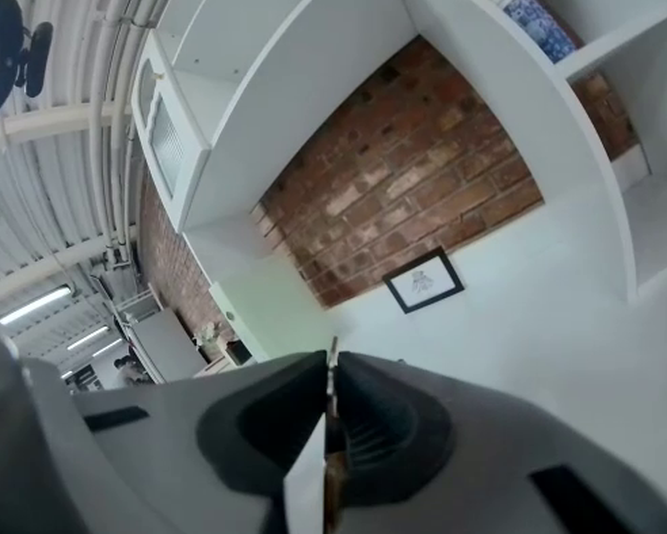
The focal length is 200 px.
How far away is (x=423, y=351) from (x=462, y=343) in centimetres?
10.9

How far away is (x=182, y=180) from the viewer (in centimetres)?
36.5

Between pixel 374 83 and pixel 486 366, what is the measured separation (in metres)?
0.780

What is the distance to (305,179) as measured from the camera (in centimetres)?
58.6

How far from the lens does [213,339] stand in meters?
1.120

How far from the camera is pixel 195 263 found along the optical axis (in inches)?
48.54

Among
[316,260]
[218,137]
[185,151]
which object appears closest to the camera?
[218,137]

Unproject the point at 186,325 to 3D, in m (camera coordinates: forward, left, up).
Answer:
(2.049, 1.692, -0.705)

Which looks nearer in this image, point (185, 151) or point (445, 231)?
point (185, 151)

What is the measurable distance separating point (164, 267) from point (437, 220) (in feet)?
7.609

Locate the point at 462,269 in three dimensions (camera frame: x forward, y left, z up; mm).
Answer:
(396, -278, -8)

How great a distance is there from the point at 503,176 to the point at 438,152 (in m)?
0.158

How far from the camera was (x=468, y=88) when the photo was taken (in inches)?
11.70

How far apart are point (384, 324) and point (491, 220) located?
381 millimetres

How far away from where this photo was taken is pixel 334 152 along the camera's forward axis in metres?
0.509

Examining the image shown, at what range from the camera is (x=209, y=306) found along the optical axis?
1389 millimetres

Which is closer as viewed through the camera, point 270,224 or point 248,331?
point 248,331

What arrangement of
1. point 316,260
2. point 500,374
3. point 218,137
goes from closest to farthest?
point 218,137
point 500,374
point 316,260

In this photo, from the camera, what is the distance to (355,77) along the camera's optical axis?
32.2 centimetres

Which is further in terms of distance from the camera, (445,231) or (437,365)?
(437,365)

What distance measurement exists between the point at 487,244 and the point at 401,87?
406 mm

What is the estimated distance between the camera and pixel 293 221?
676 millimetres

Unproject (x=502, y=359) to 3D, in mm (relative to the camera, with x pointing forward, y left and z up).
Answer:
(412, -427, -246)
